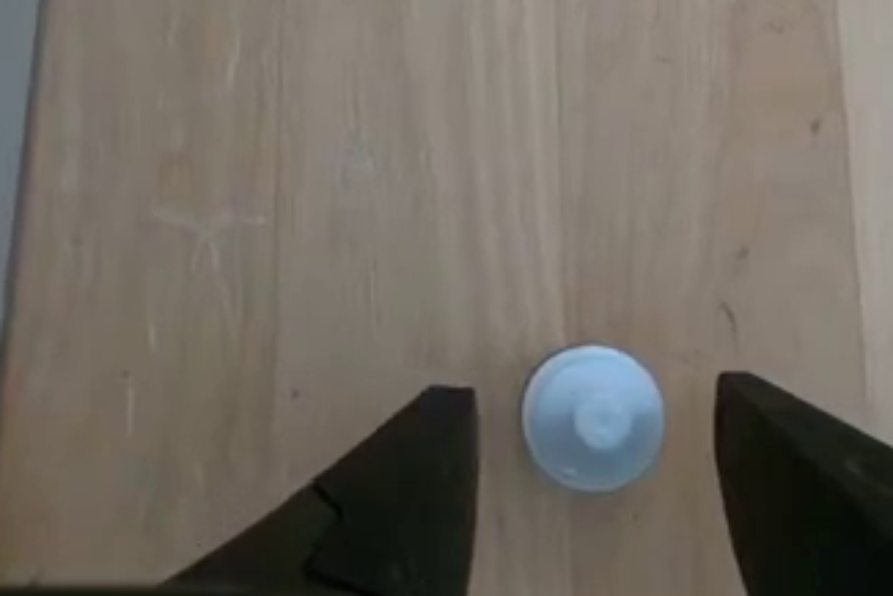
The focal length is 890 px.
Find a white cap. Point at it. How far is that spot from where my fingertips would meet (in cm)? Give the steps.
Where the fingertips would meet: at (598, 410), depth ≈ 10.9 cm
White cap: at (592, 405), depth ≈ 10.1 cm
Forward = object depth - fingertip depth = 10.1 - 10.9 = -0.8 cm
Right of the fingertips ≈ -0.1 cm
Down from the fingertips ≈ -0.2 cm
Total distance = √(forward² + right² + down²) = √((-0.8)² + (-0.1)² + (-0.2)²) = 0.8 cm
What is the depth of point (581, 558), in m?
0.132
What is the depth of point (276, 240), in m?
0.141
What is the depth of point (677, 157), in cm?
14.3
